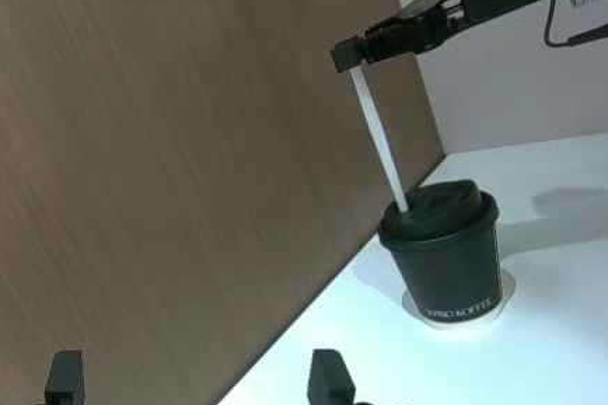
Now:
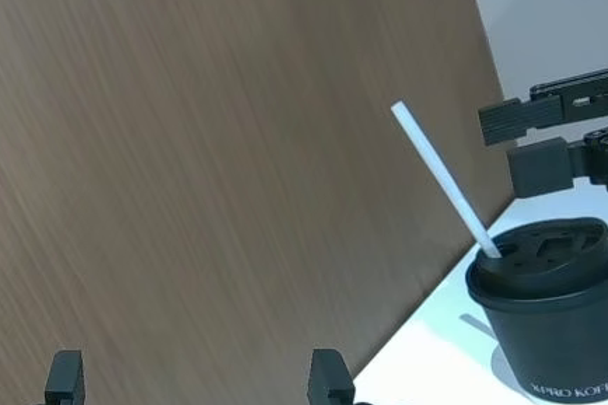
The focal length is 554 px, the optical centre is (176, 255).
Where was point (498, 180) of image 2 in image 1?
[418, 153]
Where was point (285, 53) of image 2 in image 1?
[235, 47]
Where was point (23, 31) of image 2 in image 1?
[24, 32]
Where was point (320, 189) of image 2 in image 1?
[266, 161]
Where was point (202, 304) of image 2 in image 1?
[171, 255]
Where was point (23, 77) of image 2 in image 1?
[25, 70]
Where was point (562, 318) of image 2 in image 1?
[444, 255]
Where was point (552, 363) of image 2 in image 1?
[439, 291]
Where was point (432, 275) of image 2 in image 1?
[361, 234]
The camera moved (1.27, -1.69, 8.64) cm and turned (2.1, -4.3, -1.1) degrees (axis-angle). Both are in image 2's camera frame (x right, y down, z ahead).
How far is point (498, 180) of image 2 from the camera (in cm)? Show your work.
In image 1: (418, 153)
Lens distortion: small
Without the rotation = (418, 153) rotated by (-2.1, 4.3, 1.1) degrees = (469, 176)
Parallax in x = 469 - 498 = -29 px
Pixels from centre = 469 - 176 = 293 px
Depth = (focal length · move right - pixels from centre · move ahead) / parallax = (554 · 1.27 - 293 · 8.64) / (-29) = (703.58 - 2531.52) / (-29) = -1827.94 / (-29) = 63.0 cm
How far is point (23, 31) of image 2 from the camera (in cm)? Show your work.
In image 1: (24, 32)
Lens distortion: small
Without the rotation = (24, 32) rotated by (-2.1, 4.3, 1.1) degrees = (74, 56)
Parallax in x = 74 - 23 = 51 px
Pixels from centre = 74 - 176 = -102 px
Depth = (focal length · move right - pixels from centre · move ahead) / parallax = (554 · 1.27 - (-102) · 8.64) / 51 = (703.58 - (-881.28)) / 51 = 1584.86 / 51 = 31.1 cm
